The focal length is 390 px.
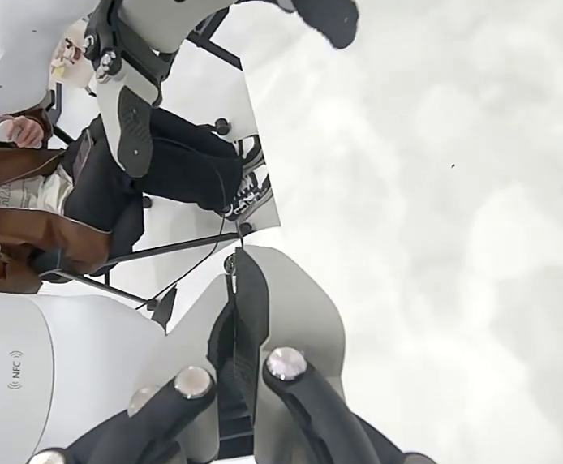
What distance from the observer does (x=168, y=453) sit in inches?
2.75

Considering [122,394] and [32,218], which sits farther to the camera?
[32,218]

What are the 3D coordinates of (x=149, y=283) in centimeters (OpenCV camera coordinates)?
(-54.2, 22.0, 151.5)

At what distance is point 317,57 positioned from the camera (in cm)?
37.4

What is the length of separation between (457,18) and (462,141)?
3.65 inches

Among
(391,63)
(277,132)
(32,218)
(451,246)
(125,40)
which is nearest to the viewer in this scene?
(125,40)

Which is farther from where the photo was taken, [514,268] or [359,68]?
[359,68]

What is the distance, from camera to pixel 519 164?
0.805ft

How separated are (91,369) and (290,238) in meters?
0.266

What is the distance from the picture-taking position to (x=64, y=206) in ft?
3.321

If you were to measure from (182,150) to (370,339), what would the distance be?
31.04 inches

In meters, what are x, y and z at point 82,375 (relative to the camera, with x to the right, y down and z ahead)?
(-0.219, 0.158, 0.396)

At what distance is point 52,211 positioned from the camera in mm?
1025

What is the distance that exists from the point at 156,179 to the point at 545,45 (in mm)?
841

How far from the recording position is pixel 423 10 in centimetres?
30.5

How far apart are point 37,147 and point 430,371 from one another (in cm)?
118.3

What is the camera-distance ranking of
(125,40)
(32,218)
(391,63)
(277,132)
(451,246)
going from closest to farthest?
1. (125,40)
2. (451,246)
3. (391,63)
4. (277,132)
5. (32,218)

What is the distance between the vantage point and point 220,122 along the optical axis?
1328mm

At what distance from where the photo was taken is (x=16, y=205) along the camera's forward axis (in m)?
1.001

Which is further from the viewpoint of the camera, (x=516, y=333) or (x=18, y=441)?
(x=18, y=441)

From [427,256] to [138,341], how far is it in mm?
366

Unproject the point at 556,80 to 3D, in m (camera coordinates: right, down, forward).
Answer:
(0.161, -0.088, 0.238)

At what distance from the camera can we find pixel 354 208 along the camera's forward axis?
32.4 centimetres
